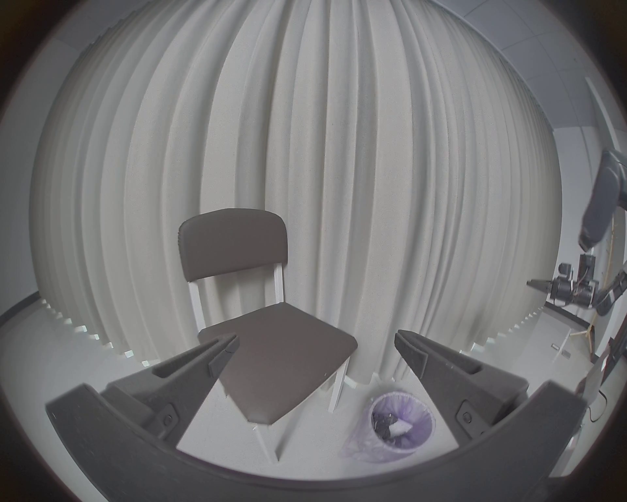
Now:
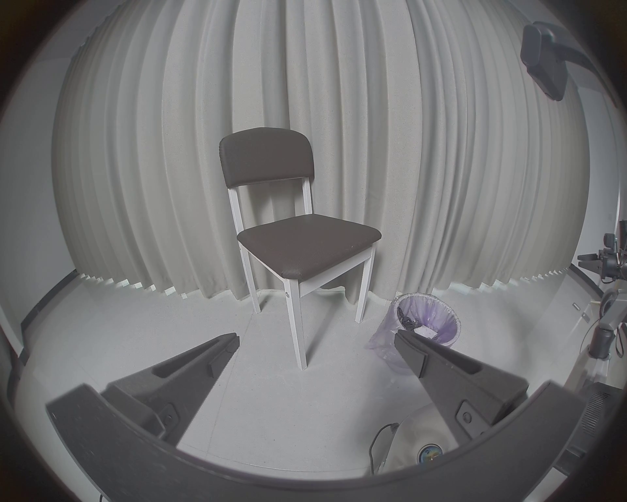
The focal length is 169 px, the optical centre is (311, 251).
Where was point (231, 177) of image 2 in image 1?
[190, 271]
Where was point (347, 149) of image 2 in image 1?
[325, 240]
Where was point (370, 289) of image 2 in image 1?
[346, 374]
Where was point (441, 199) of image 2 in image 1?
[421, 290]
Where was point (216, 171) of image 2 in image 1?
[178, 249]
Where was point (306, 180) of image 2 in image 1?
[278, 266]
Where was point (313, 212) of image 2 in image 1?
[285, 299]
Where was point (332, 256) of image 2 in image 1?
[303, 390]
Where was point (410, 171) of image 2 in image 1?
[392, 265]
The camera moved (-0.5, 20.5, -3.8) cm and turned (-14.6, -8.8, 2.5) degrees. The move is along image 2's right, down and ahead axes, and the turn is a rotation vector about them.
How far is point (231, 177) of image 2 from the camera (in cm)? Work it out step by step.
In image 1: (190, 271)
Lens distortion: too large to triangulate
Depth by eye ≈ 51.1 cm
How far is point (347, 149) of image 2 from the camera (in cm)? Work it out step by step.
In image 1: (325, 240)
Lens distortion: too large to triangulate
Depth by eye ≈ 59.1 cm
